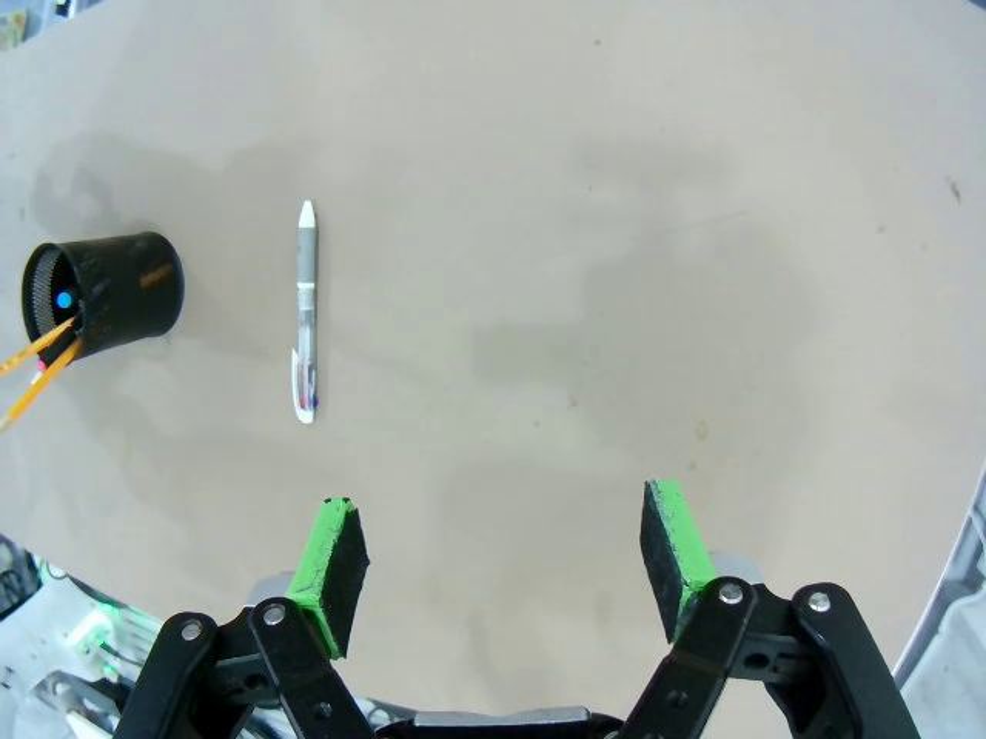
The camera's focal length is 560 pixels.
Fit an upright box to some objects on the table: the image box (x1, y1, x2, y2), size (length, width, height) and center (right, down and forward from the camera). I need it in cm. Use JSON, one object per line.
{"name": "black mesh pen holder", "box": [22, 232, 183, 365], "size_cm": [8.8, 7.5, 9.3], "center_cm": [-27.2, -5.6, 32.3]}

